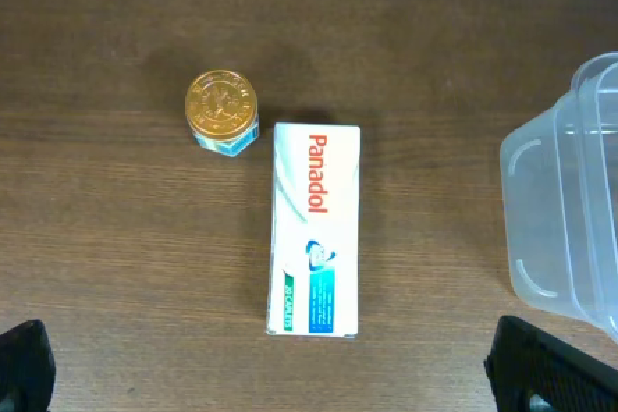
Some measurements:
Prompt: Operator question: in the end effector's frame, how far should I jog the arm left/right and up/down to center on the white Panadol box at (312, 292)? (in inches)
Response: Right by 0.8 inches, down by 3.7 inches

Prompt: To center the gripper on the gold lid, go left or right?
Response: Left

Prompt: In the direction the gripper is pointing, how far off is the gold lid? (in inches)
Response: 6.8 inches

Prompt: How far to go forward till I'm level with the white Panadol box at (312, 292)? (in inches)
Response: 5.1 inches

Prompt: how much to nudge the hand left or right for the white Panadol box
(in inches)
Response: Right by 0.8 inches

